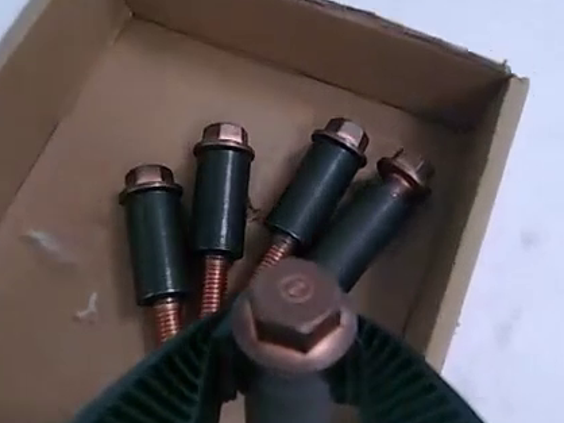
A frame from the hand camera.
- How far away from the viewer does the point at <172, 407> sit?
- The camera sees the point at <172, 407> at a depth of 9.8 centimeters.
- Is the point at <169, 331> at less than 10 centimeters from the camera? Answer yes or no.
- No.
- distance the point at <306, 123> and the point at <172, 407>
- In the real scene, the point at <306, 123> and the point at <172, 407> are separated by 14.4 centimeters, point to point.
